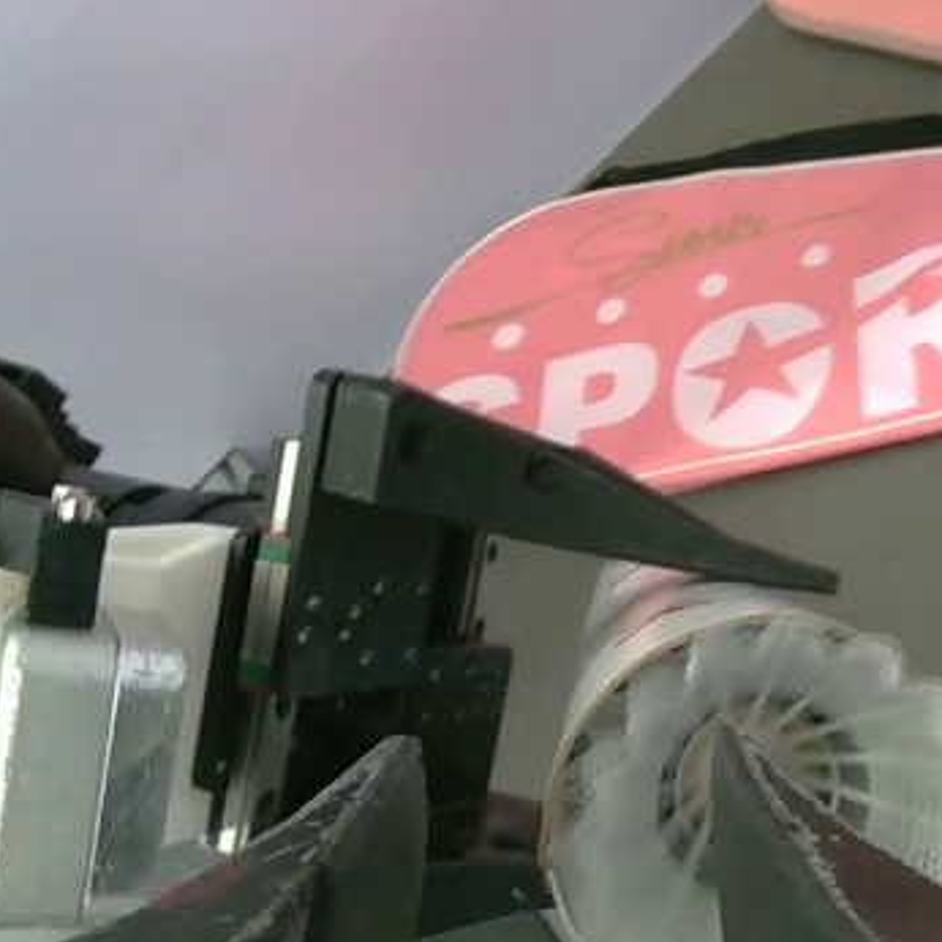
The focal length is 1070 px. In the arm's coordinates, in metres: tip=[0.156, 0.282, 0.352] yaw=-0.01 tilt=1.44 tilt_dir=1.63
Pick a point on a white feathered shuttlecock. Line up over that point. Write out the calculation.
White feathered shuttlecock: at (812, 739)
Where the gripper would land: (622, 801)
Gap right in the picture ≈ 0.027 m
Gap up in the picture ≈ 0.011 m
Picture right, in the arm's axes = (cos(yaw), sin(yaw)) = (cos(-0.01), sin(-0.01)) = (1.000, -0.010)
Picture up, in the arm's axes = (-sin(yaw), cos(yaw)) = (0.010, 1.000)
Move = gap right · picture right + gap up · picture up = 0.027 · (1.000, -0.010) + 0.011 · (0.010, 1.000) = (0.027, 0.011) m
New position = tip + move = (0.156, 0.282) + (0.027, 0.011) = (0.183, 0.293) m
Length of the move = √(0.027² + 0.011²) = 0.029 m
Lined up before the move (within 0.02 m)? 0.029 ≥ 0.02, so no
